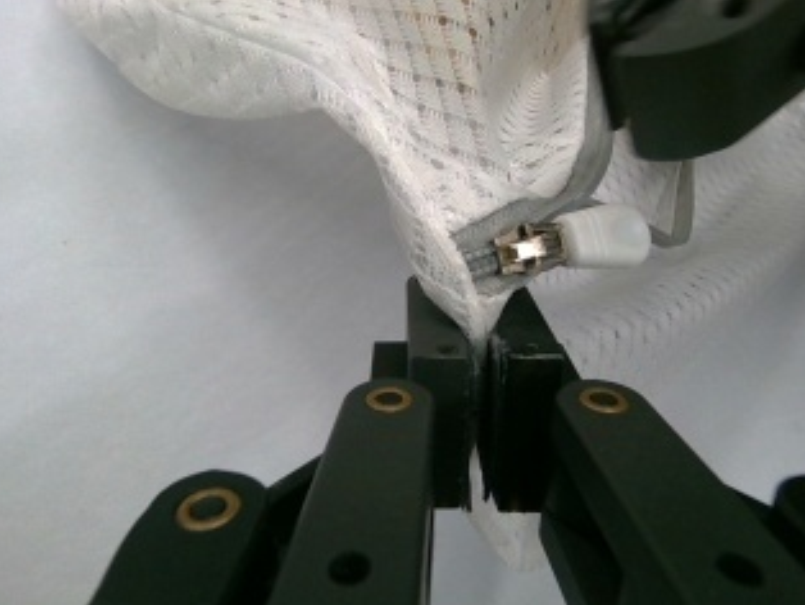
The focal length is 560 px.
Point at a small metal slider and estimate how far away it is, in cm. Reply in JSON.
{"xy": [531, 247], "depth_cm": 9.6}
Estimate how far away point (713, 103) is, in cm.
6.5
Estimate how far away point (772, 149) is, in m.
0.236
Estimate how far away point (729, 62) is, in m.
0.060
